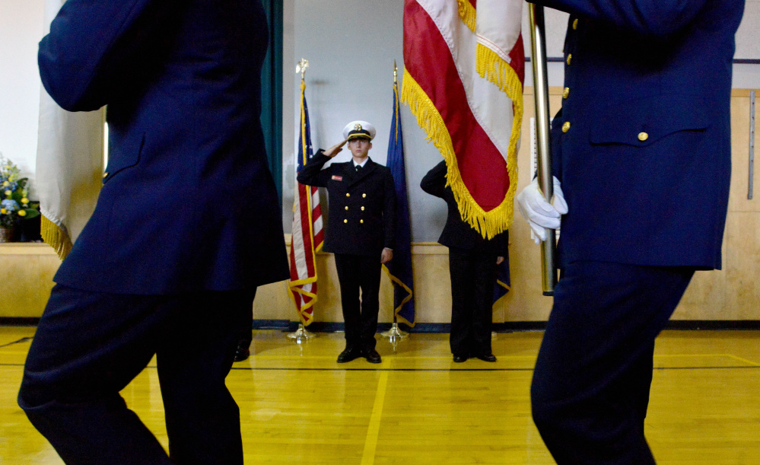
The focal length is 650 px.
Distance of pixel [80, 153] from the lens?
approximately 2.07 m
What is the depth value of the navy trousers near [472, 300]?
approximately 4.27 m
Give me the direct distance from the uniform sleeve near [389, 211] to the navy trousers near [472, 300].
approximately 0.82 m
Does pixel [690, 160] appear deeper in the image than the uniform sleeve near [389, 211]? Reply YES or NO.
NO
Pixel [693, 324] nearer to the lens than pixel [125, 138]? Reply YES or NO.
NO
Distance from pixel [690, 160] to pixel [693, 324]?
approximately 4.07 m
